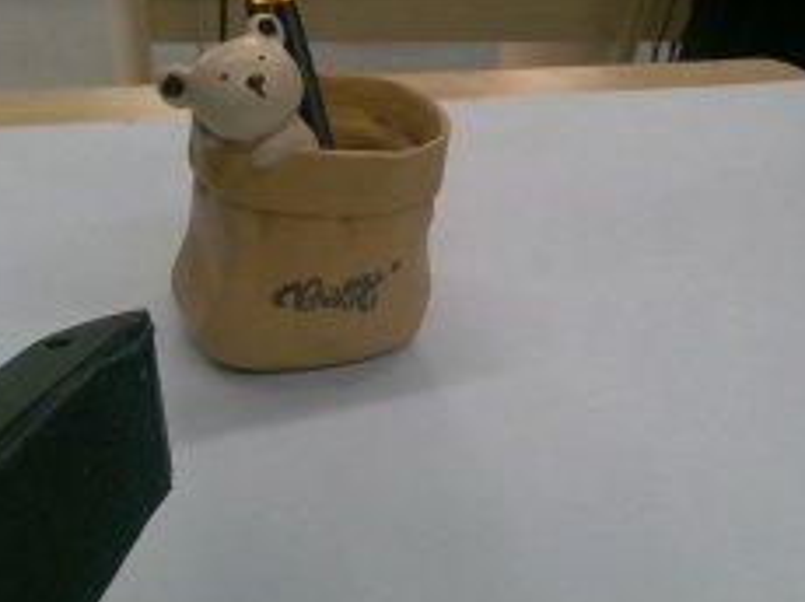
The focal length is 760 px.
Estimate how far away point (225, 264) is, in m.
0.221
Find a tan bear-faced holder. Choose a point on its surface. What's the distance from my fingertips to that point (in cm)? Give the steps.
Where the fingertips would meet: pixel (529, 342), depth ≈ 11.2 cm
Tan bear-faced holder: pixel (306, 264), depth ≈ 22.0 cm
Forward = object depth − fingertip depth = 22.0 − 11.2 = 10.8 cm
Right of the fingertips ≈ -5.5 cm
Down from the fingertips ≈ -2.1 cm
Total distance = √(forward² + right² + down²) = √(10.8² + (-5.5)² + (-2.1)²) = 12.3 cm
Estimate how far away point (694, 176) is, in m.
0.423
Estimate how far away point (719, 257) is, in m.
0.354
